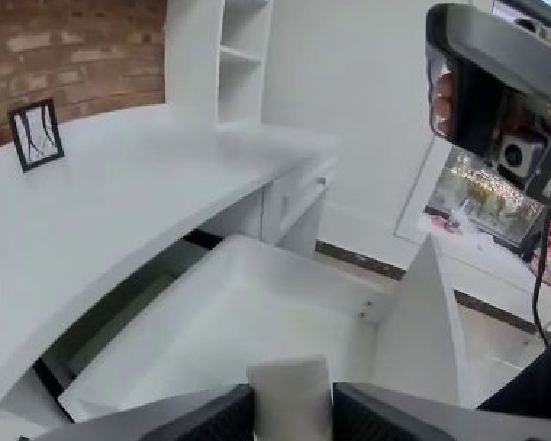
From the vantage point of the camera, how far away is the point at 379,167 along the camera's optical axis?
108.1 centimetres

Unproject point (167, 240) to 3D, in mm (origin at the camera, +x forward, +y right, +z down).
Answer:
(170, -87, 13)

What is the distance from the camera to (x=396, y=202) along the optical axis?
3.620ft

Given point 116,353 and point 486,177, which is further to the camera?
point 486,177

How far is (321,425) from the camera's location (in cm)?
7.5

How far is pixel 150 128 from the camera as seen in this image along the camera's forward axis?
69.2 cm

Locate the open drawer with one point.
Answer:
(206, 330)

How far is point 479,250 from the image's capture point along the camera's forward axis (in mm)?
934

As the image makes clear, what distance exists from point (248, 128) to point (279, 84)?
54.5 centimetres

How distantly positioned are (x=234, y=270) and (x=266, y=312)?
0.09 m

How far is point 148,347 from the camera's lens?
0.681ft

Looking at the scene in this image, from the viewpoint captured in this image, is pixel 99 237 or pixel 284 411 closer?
pixel 284 411

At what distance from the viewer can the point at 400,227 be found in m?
1.10

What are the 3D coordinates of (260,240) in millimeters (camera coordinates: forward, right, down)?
(358, -25, 31)

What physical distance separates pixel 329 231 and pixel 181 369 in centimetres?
120.4

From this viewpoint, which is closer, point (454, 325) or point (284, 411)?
point (284, 411)

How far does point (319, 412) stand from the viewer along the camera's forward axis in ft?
0.25

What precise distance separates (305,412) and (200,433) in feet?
0.17
